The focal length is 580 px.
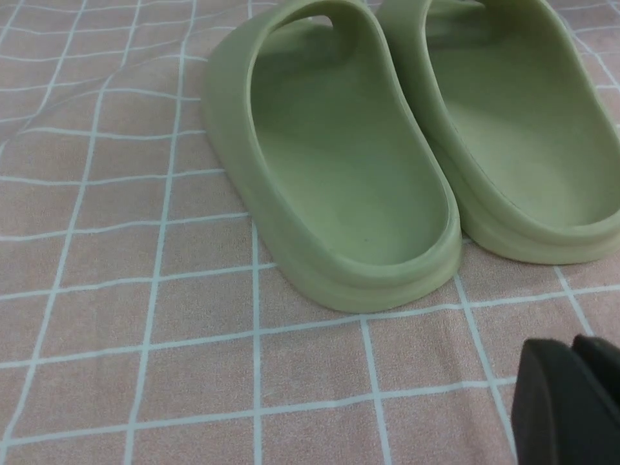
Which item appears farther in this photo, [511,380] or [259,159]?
[259,159]

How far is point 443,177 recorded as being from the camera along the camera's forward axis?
27.9cm

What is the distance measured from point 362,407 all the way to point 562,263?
117 millimetres

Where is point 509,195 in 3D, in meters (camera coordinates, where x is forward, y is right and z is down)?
(0.281, 0.097, -0.018)

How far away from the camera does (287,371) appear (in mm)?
244

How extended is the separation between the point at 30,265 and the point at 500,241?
0.230 m

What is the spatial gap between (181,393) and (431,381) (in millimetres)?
102

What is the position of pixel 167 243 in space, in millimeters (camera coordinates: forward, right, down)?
(302, -73, 5)

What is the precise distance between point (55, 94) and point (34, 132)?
67 mm

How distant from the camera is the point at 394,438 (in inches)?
8.61

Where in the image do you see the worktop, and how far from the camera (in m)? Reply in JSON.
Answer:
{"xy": [82, 323], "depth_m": 0.270}

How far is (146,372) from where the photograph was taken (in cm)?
24.9

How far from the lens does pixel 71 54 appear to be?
456 mm

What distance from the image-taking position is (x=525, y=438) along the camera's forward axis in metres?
0.107

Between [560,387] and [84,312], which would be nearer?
[560,387]

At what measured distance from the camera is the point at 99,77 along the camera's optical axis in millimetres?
428

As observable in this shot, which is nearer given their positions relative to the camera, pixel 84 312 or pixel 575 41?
pixel 84 312

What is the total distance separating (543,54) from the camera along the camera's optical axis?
33.7cm

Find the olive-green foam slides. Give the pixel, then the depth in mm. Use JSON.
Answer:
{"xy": [419, 141], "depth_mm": 294}
